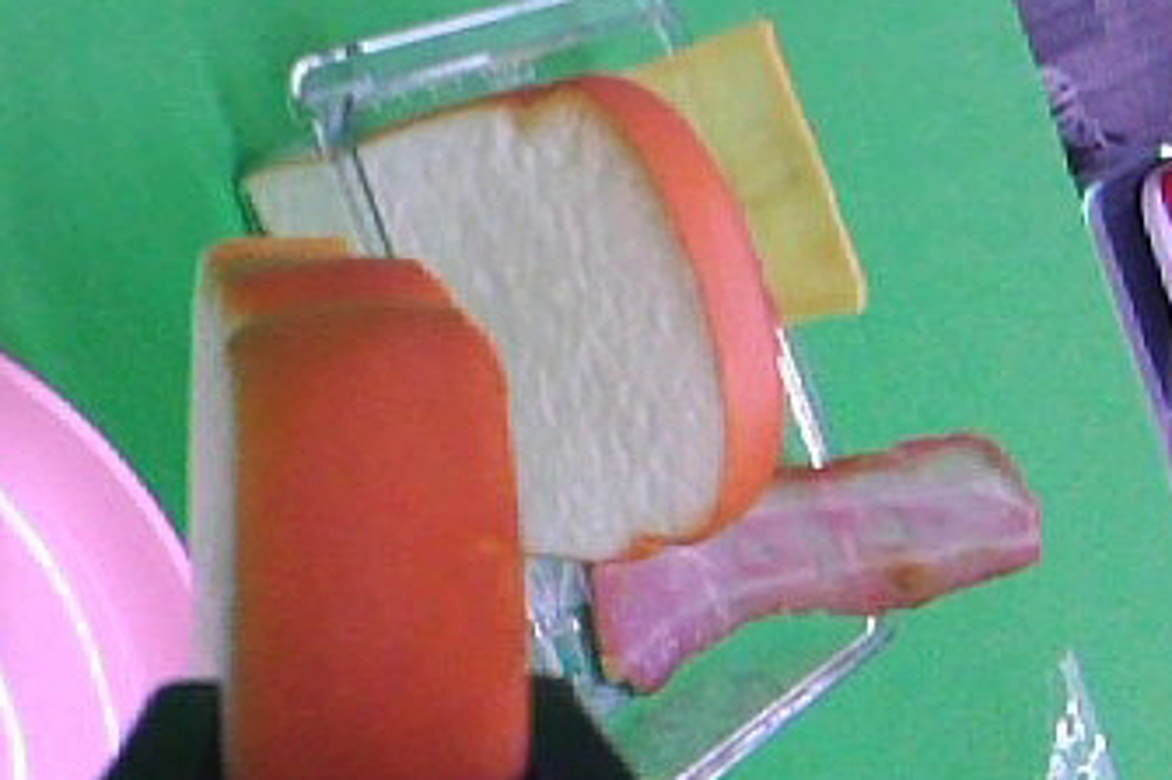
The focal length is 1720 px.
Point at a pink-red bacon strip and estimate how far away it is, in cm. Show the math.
Position in the image: (911, 522)
Endpoints: (597, 618), (1024, 484)
Apparent size = sqrt((1024 - 597)^2 + (618 - 484)^2) = 448 px
True size ≈ 11.5 cm
Depth = focal length * true size / apparent size = 1720 * 11.5 / 448 = 44.2 cm
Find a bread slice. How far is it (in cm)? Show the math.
Position in the image: (572, 208)
Endpoints: (508, 96), (703, 534)
Apparent size = sqrt((703 - 508)^2 + (534 - 96)^2) = 479 px
True size ≈ 9.4 cm
Depth = focal length * true size / apparent size = 1720 * 9.4 / 479 = 33.8 cm
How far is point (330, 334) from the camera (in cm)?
10.1
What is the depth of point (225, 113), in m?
0.42
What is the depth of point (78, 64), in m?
0.40
